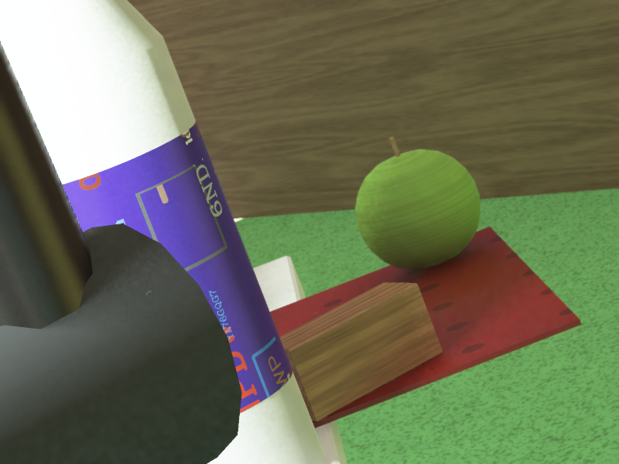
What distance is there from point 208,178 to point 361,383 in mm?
145

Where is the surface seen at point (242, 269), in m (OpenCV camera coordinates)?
(-0.027, 0.015, 0.985)

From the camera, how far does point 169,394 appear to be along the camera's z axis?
772 millimetres

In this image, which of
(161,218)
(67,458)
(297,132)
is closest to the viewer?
(67,458)

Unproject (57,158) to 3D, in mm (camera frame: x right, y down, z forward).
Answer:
(-97, -28, 954)

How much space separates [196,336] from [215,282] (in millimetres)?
193

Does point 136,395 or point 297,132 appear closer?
point 136,395

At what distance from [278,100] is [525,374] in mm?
1847

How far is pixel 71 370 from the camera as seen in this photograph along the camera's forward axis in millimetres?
754

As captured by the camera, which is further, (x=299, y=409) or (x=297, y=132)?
(x=297, y=132)

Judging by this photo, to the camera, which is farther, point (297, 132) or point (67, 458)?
point (297, 132)

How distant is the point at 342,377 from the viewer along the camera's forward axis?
1071mm

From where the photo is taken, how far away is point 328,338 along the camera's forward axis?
106.8cm

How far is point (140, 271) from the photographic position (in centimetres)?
78.2

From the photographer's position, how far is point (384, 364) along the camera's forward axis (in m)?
1.082

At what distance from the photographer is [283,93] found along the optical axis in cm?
542.2

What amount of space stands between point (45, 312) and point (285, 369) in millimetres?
250

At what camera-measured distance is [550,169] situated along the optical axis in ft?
15.758

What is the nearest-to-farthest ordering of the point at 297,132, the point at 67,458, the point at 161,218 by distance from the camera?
the point at 67,458 → the point at 161,218 → the point at 297,132

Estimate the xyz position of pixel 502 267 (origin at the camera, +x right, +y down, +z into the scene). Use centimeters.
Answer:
(9.4, 1.7, 120.9)

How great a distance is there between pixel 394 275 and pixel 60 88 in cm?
36.6

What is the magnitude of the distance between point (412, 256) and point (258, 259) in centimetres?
401.7

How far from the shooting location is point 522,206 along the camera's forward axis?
15.813 ft
